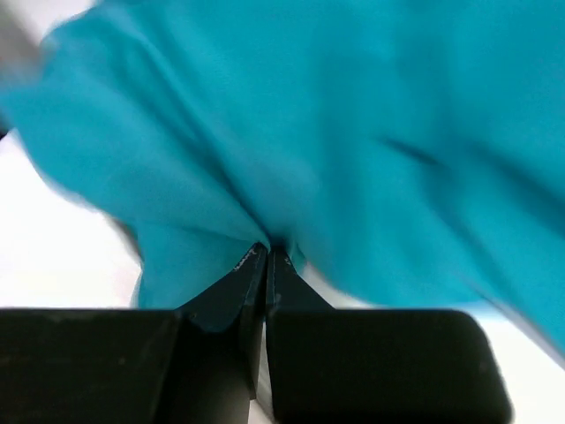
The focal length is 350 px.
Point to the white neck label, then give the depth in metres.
I can't see the white neck label here.
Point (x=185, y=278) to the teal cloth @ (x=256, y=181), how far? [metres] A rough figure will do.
0.07 meters
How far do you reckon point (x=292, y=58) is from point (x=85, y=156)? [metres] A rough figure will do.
0.12 meters
